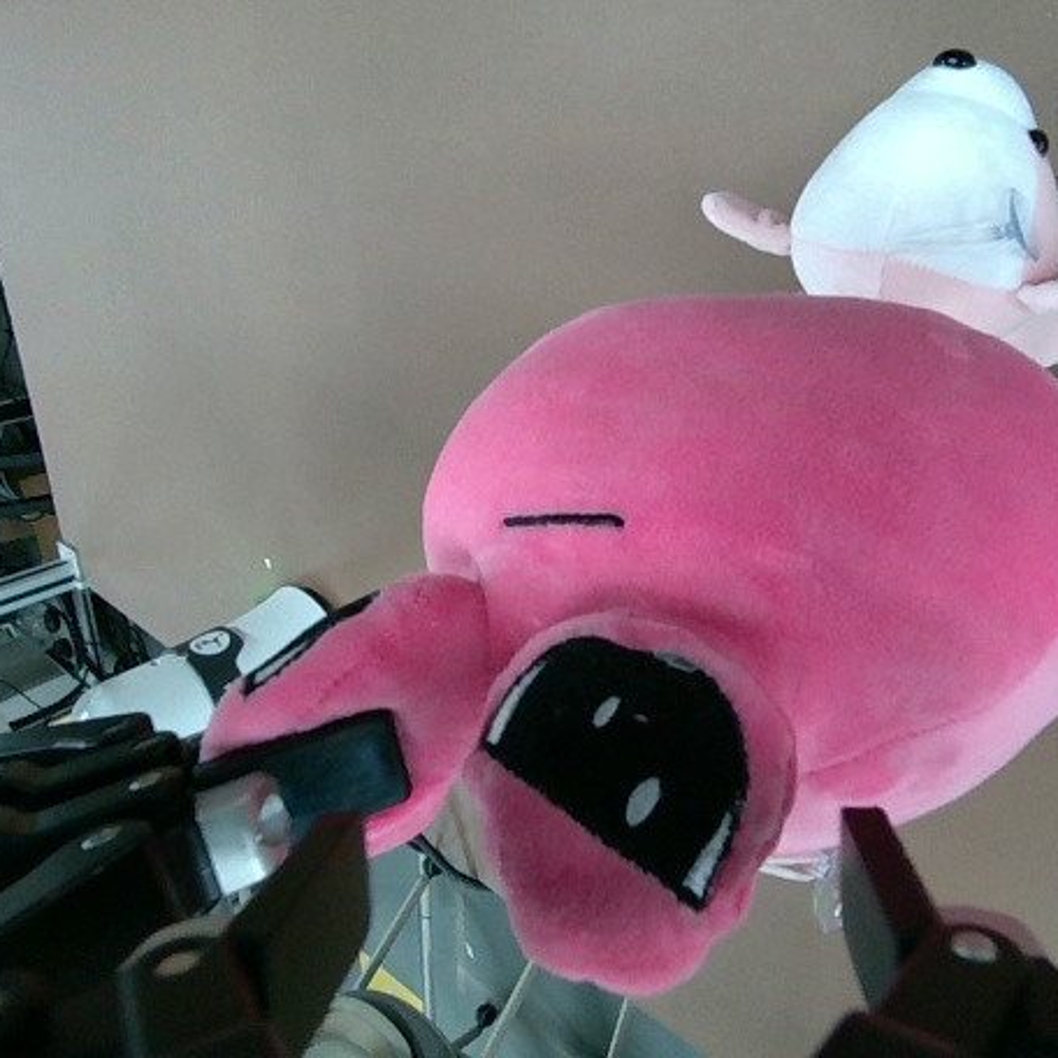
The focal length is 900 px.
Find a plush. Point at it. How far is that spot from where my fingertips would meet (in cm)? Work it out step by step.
Where the fingertips would meet: pixel (603, 832), depth ≈ 16.4 cm
Plush: pixel (778, 560), depth ≈ 16.2 cm
Ahead = object depth - fingertip depth = 16.2 - 16.4 = -0.2 cm
Right of the fingertips ≈ 3.2 cm
Down from the fingertips ≈ -5.0 cm
Total distance = sqrt(ahead^2 + right^2 + down^2) = sqrt((-0.2)^2 + 3.2^2 + (-5.0)^2) = 5.9 cm
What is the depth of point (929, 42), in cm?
45.6
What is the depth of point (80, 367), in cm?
117.5
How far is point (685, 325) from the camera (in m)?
0.197
